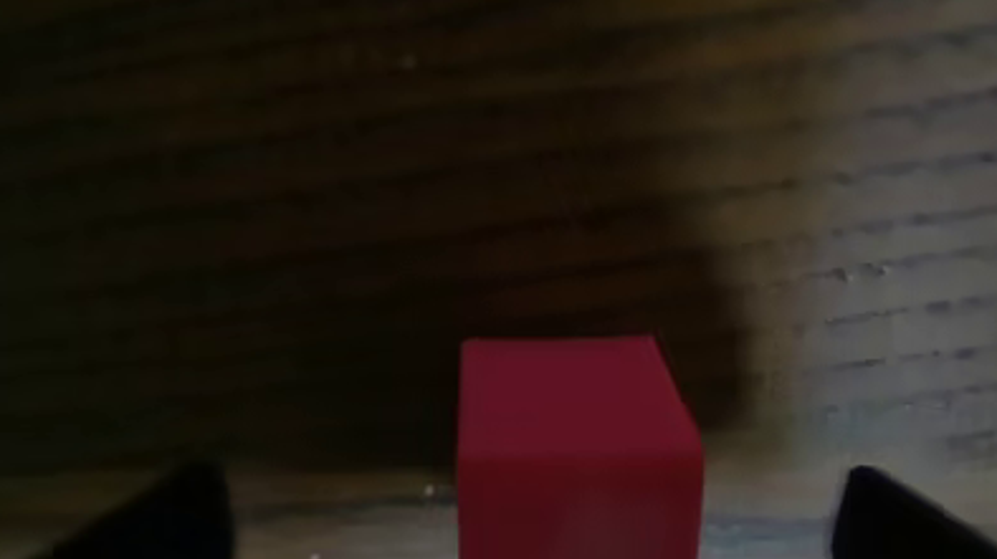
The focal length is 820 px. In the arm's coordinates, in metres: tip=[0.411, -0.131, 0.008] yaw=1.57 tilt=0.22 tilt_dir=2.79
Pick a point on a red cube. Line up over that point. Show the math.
Red cube: at (580, 446)
Spot straight below the gripper: (525, 513)
Offset right in the picture ~ 0.004 m
Offset up in the picture ~ 0.016 m
Picture right, in the arm's axes = (cos(yaw), sin(yaw)) = (cos(1.57), sin(1.57)) = (0.001, 1.000)
Picture up, in the arm's axes = (-sin(yaw), cos(yaw)) = (-1.000, 0.001)
Move = offset right * picture right + offset up * picture up = 0.004 * (0.001, 1.000) + 0.016 * (-1.000, 0.001) = (-0.016, 0.004) m
Target = tip + move = (0.411, -0.131) + (-0.016, 0.004) = (0.395, -0.127) m
Length of the move = sqrt((-0.016)**2 + 0.004**2) = 0.016 m
Already lined up (within 0.02 m)? 0.016 < 0.02, so yes
